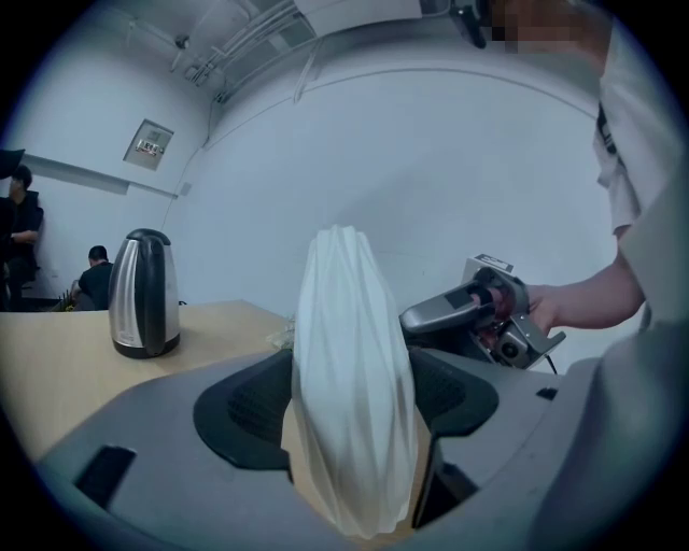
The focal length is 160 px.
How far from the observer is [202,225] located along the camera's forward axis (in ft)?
3.457

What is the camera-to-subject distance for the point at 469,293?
0.469ft

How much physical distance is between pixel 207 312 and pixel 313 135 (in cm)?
90.3

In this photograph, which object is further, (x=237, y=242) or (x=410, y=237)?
(x=237, y=242)

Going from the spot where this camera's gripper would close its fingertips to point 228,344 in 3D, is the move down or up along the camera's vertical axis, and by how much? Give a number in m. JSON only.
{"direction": "down", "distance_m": 0.109}

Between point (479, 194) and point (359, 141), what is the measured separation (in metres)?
0.507

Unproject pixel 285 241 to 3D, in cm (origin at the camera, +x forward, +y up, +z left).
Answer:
(66.1, 13.8, 26.9)

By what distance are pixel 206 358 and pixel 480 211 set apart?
0.784 meters

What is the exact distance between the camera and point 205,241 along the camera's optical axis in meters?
1.007

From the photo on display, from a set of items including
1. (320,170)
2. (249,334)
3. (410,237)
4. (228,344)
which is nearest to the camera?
(228,344)

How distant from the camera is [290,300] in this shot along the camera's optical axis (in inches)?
24.53

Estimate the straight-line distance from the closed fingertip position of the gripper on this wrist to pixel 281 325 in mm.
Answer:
457

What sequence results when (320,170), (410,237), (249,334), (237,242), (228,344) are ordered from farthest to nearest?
(237,242)
(320,170)
(410,237)
(249,334)
(228,344)

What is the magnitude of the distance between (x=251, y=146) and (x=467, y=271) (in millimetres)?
1415

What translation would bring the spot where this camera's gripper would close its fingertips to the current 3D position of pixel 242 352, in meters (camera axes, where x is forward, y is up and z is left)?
(0.186, -0.118, 0.239)

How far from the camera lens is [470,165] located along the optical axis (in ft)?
1.345

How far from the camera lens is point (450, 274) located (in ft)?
1.397

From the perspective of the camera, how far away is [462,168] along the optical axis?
422 millimetres

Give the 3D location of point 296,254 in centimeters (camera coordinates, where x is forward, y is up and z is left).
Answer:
(63.2, 7.8, 21.0)

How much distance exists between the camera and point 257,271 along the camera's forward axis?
716 mm

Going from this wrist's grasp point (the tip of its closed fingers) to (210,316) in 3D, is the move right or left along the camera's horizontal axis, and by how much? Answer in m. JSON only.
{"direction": "left", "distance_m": 0.424}

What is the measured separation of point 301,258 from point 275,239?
0.191 m

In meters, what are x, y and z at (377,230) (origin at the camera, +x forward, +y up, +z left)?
(0.517, 0.141, -0.093)

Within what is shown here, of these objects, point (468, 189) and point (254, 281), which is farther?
point (254, 281)

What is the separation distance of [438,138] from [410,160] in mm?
157

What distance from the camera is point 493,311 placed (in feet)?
0.446

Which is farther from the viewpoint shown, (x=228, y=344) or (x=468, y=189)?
(x=468, y=189)
